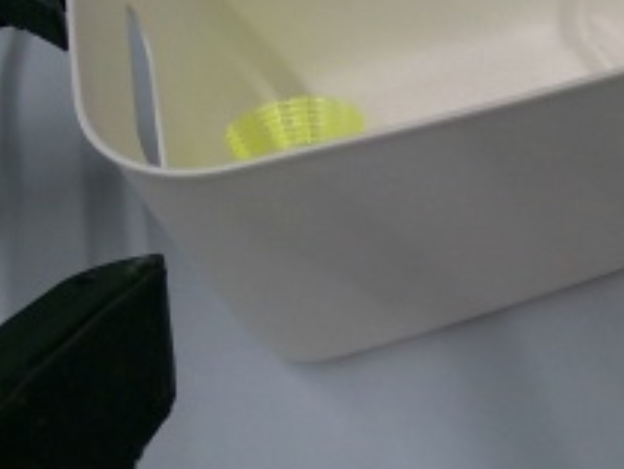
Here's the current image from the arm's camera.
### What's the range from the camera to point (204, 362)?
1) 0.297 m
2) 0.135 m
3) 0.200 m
1

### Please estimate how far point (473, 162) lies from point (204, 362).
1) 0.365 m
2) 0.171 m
2

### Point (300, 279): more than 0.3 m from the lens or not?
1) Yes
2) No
2

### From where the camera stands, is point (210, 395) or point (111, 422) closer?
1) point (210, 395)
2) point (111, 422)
2

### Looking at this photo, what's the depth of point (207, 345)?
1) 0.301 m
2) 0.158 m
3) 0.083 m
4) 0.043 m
1

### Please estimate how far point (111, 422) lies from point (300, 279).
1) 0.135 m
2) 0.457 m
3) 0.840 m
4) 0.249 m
1

